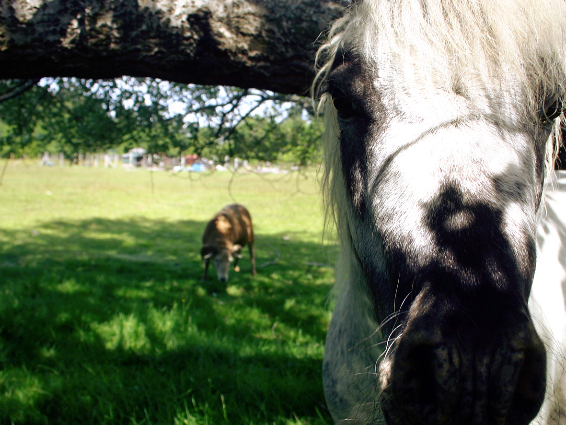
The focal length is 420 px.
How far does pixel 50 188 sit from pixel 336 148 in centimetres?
2777

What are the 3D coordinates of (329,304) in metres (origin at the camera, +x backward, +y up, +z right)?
(-3.09, -0.69, 0.35)

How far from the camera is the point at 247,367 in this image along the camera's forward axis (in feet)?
12.7

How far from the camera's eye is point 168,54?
2657mm

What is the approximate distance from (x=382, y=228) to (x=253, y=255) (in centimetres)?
887

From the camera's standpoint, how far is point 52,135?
516 centimetres

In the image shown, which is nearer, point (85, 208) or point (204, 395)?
point (204, 395)

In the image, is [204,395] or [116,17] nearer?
[116,17]

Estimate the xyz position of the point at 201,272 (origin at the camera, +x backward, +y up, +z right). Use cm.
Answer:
(-925, -131, -174)

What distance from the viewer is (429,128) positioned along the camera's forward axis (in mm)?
1180

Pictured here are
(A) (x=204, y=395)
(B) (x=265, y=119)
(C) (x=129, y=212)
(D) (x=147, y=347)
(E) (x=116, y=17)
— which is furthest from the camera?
(C) (x=129, y=212)

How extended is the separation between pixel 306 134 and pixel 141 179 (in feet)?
108

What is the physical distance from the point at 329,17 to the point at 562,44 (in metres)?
1.66

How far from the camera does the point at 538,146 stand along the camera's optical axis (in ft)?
4.59

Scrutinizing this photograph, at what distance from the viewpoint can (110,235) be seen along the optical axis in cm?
1293

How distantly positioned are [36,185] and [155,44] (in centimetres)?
2824

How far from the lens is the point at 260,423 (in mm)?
3015

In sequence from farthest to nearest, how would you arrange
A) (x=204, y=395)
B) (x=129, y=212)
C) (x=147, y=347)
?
(x=129, y=212), (x=147, y=347), (x=204, y=395)

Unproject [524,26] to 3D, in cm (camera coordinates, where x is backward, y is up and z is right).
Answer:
(-132, 62, 80)

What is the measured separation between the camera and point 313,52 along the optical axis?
2.71 metres

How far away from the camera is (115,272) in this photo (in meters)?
8.07

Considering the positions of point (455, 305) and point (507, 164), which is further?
point (507, 164)

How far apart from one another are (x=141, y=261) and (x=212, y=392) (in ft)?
21.2
